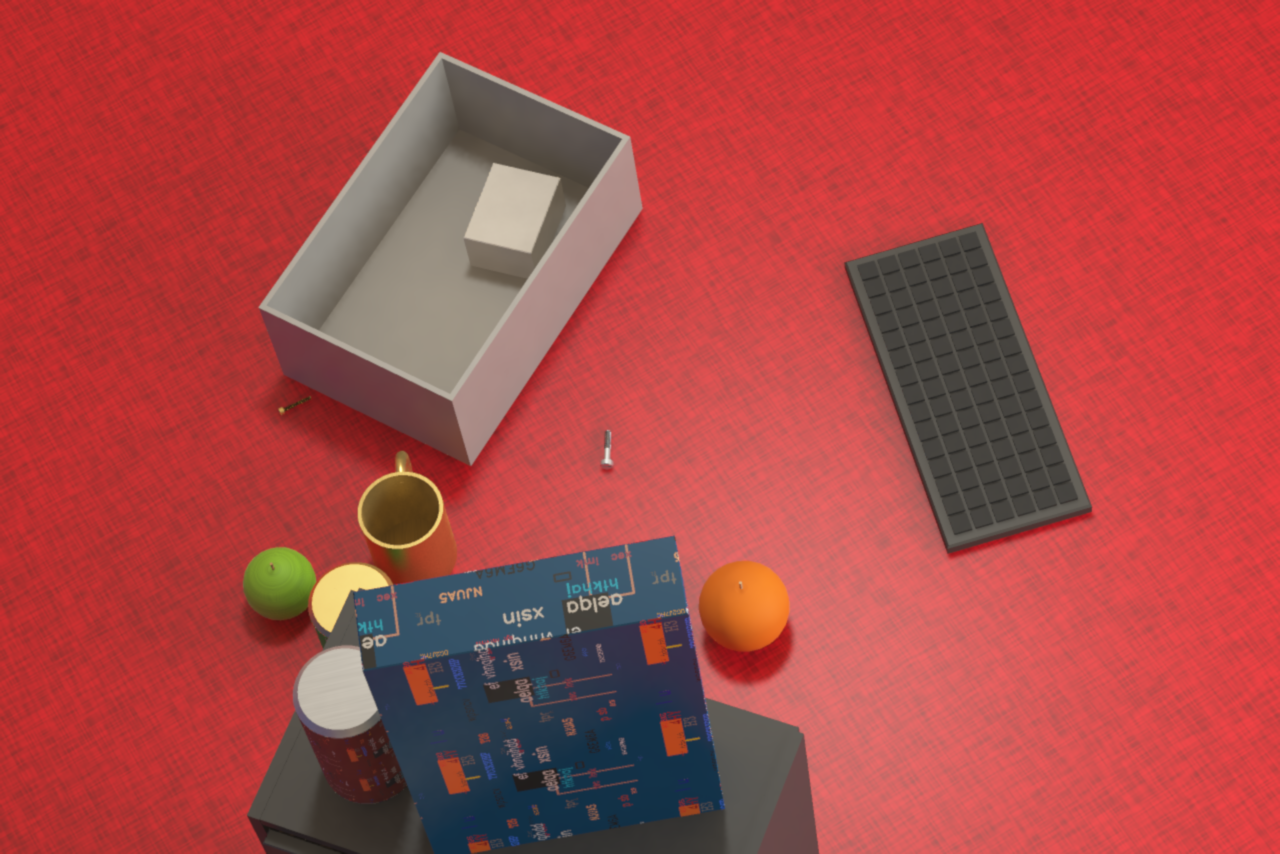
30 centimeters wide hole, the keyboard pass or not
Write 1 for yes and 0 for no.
1
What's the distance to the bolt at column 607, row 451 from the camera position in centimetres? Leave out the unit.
305
